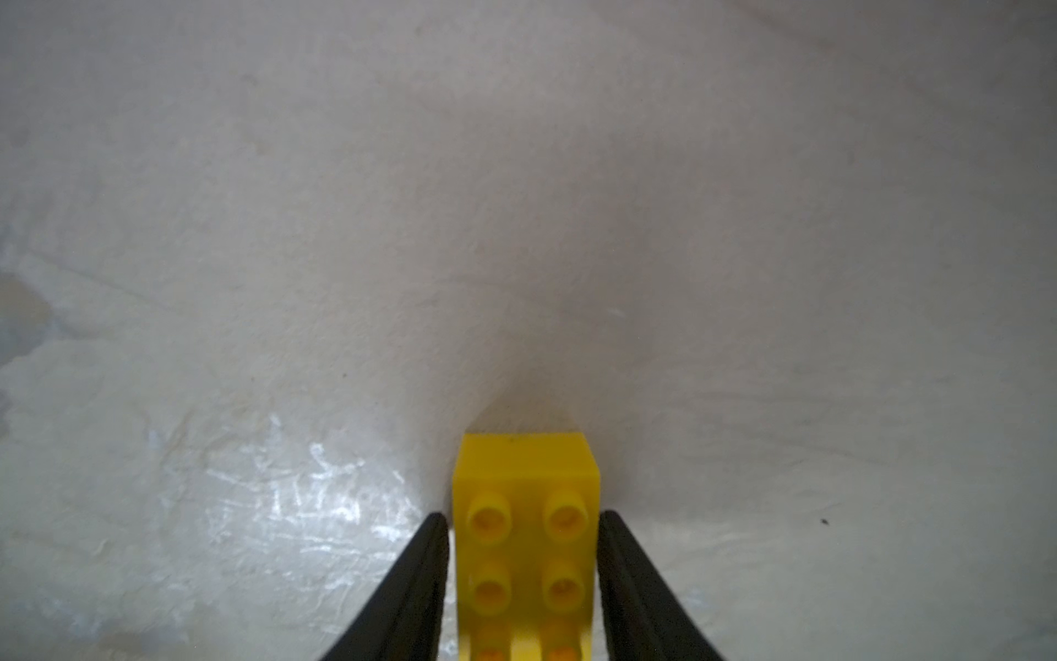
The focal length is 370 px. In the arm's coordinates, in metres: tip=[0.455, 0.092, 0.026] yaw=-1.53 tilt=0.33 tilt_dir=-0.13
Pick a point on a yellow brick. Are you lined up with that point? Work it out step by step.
Yellow brick: at (527, 466)
Spot straight below the gripper: (524, 539)
Gap right in the picture ≈ 0.000 m
Gap up in the picture ≈ 0.023 m
Picture right, in the arm's axes = (cos(yaw), sin(yaw)) = (cos(-1.53), sin(-1.53)) = (0.041, -0.999)
Picture up, in the arm's axes = (-sin(yaw), cos(yaw)) = (0.999, 0.041)
Move = gap right × picture right + gap up × picture up = 0.000 × (0.041, -0.999) + 0.023 × (0.999, 0.041) = (0.023, 0.001) m
New position = tip + move = (0.455, 0.092) + (0.023, 0.001) = (0.478, 0.093) m
Length of the move = √(0.023² + 0.001²) = 0.023 m
Lined up (within 0.02 m)? 0.023 ≥ 0.02, so no
